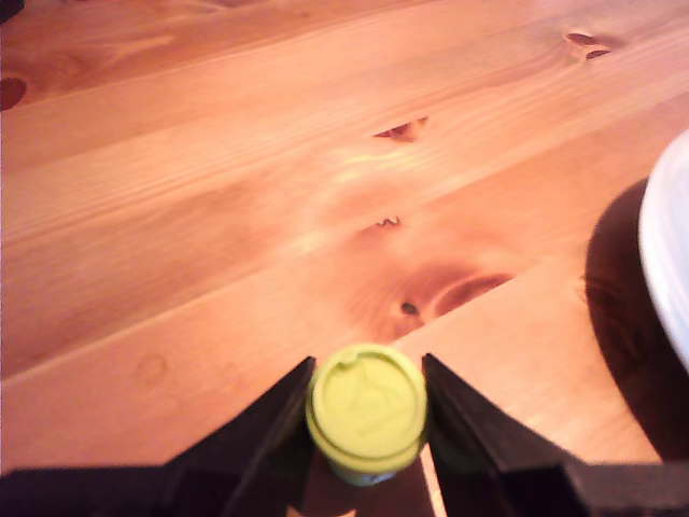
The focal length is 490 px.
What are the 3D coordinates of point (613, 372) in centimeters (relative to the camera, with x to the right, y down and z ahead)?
(8.0, 3.3, 15.4)

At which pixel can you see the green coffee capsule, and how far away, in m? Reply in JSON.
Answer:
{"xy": [366, 411], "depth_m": 0.108}

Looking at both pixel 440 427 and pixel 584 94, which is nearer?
pixel 440 427

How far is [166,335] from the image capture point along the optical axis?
0.155m

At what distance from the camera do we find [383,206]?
19.5cm

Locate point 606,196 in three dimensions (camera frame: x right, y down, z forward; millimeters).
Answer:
(104, -30, 204)

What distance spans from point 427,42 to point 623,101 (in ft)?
0.355

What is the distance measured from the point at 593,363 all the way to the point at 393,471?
86mm

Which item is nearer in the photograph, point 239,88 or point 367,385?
point 367,385

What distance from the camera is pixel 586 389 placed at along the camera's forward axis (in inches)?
5.88

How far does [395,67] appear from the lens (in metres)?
0.259

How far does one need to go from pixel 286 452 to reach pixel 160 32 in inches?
10.10

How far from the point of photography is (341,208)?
0.193 meters

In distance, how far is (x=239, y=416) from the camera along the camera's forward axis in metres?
0.098

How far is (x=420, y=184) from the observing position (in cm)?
20.4

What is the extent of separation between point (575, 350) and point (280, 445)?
106mm

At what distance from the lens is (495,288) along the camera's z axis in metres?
0.172

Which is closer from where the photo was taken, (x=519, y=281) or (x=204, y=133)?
(x=519, y=281)
